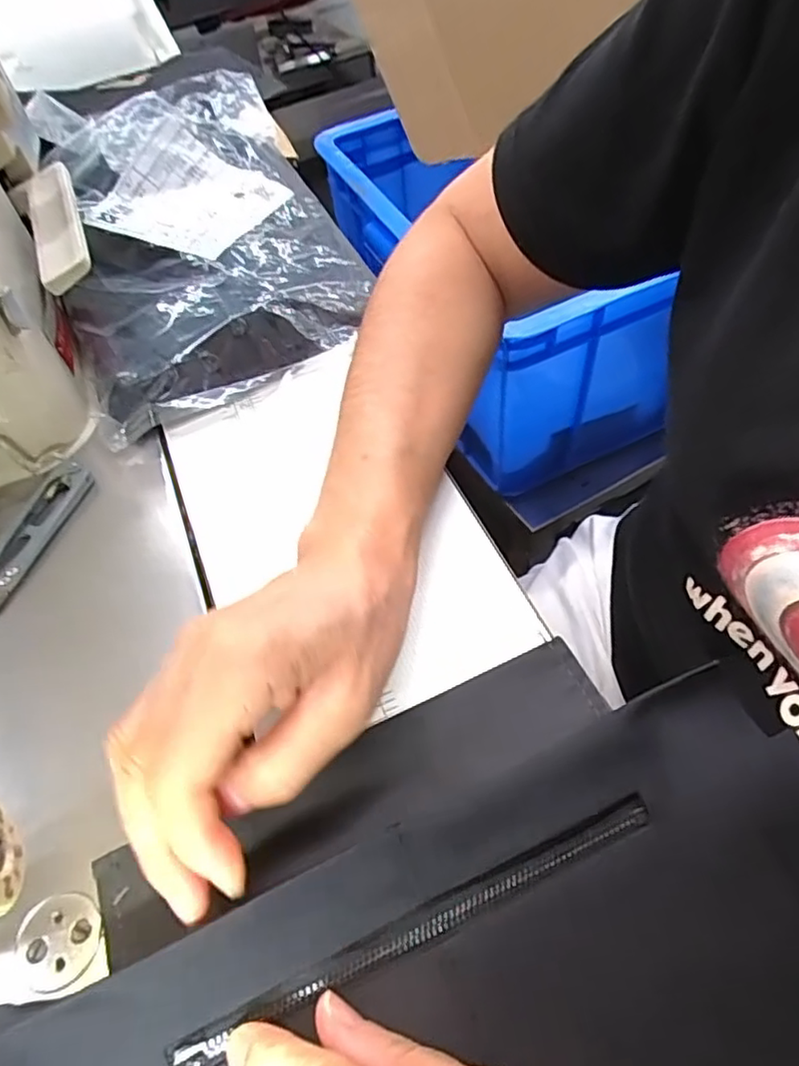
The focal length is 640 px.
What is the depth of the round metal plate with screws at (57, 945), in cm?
20.4
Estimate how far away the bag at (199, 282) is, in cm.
37.3
